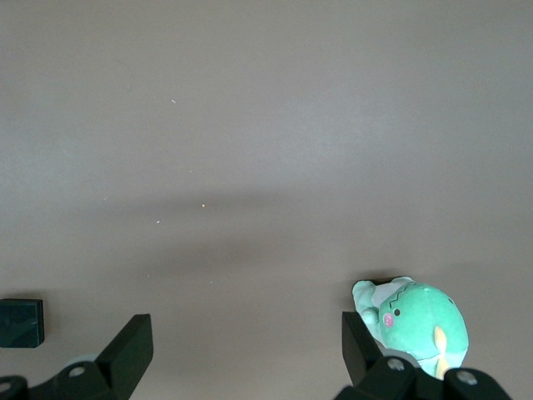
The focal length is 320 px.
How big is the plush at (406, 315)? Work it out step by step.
Real size ≈ 18.6 cm
Opposite edges: (355, 285), (466, 351)
Size in the image = √((466 - 355)² + (351 - 285)²) = 129 px
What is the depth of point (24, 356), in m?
0.580
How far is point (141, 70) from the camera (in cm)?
52.3
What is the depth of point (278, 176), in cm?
53.5
